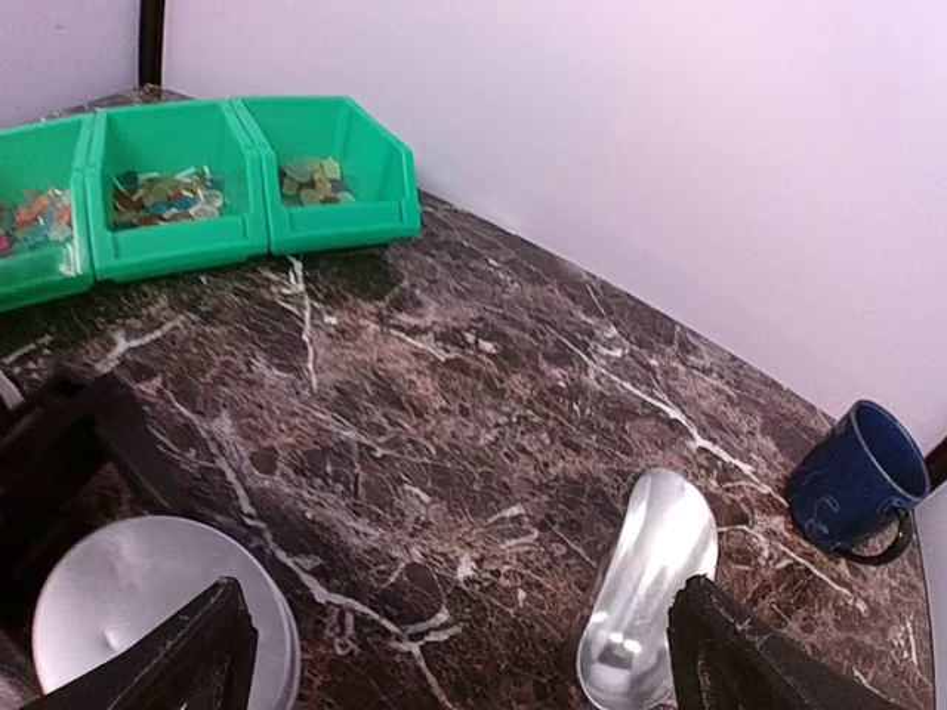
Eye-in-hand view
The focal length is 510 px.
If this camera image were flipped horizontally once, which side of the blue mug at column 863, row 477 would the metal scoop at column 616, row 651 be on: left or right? right
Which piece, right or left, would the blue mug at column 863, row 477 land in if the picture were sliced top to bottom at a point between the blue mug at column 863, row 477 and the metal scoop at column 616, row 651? right
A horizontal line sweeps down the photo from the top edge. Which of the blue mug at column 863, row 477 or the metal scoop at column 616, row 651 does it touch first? the blue mug
